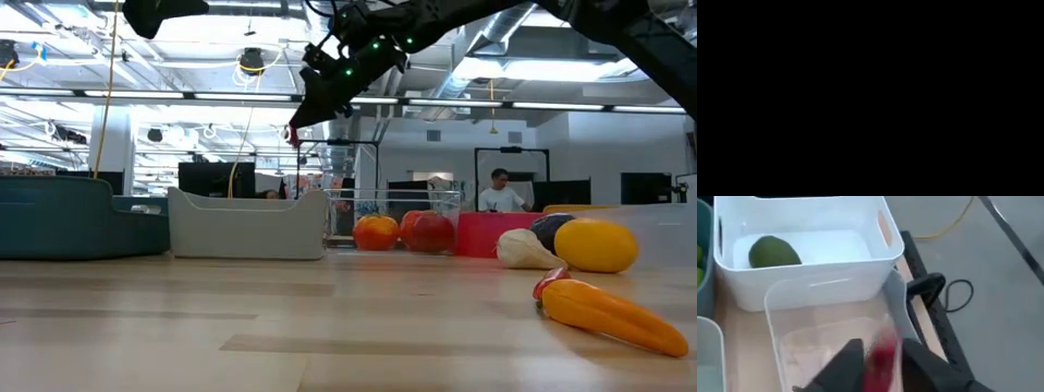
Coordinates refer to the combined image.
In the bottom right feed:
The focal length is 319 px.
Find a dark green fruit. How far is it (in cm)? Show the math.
Pixel: (775, 251)
Endpoints: (749, 253), (793, 249)
Size in pixels = √((793 - 749)² + (253 - 249)²) = 44 px
Physical size ≈ 5.1 cm
Depth = focal length × physical size / size in pixels = 319 × 5.1 / 44 = 37.0 cm
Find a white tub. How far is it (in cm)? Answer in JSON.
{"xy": [811, 268], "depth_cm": 31.5}
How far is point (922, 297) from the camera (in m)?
0.41
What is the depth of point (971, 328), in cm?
148.7
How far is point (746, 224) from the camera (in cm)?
41.6
